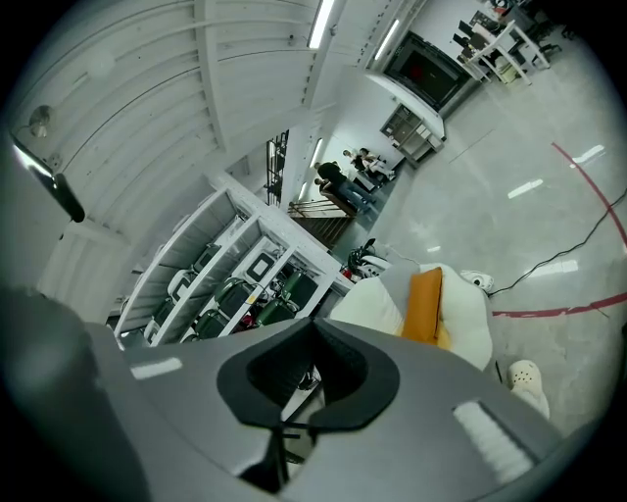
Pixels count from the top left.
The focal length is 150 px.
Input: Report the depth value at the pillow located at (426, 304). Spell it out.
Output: Fifty-four centimetres.
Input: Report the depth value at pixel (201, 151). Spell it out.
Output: One hundred fifty centimetres.
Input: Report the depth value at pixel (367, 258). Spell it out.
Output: One hundred thirty-three centimetres.
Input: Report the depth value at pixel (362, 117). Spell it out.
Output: Two hundred seventy centimetres.
